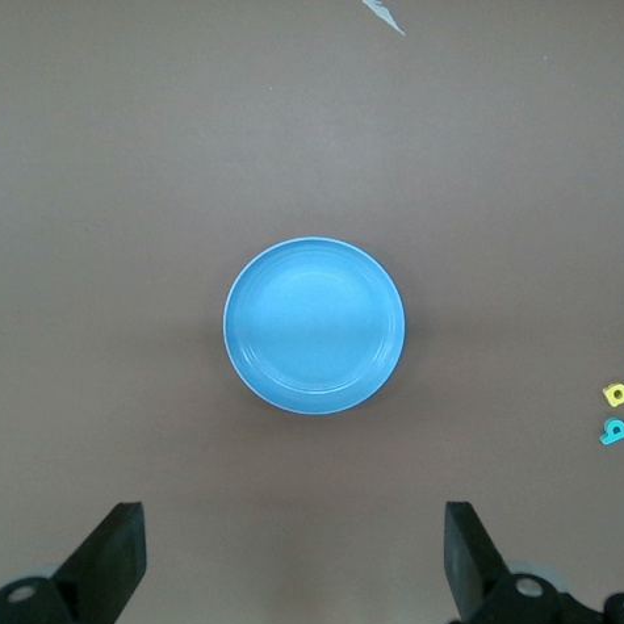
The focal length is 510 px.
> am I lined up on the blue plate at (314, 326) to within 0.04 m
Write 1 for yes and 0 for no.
1
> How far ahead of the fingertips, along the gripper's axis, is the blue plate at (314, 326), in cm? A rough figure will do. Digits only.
41
